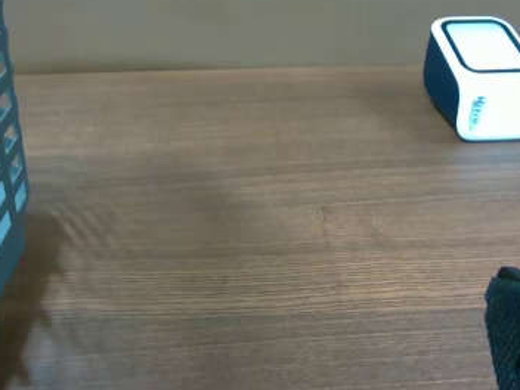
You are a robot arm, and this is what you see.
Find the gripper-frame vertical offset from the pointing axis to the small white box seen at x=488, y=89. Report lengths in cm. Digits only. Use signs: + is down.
9.0

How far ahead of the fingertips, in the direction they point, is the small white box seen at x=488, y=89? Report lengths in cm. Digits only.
33.9

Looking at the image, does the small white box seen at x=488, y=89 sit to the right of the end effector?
yes

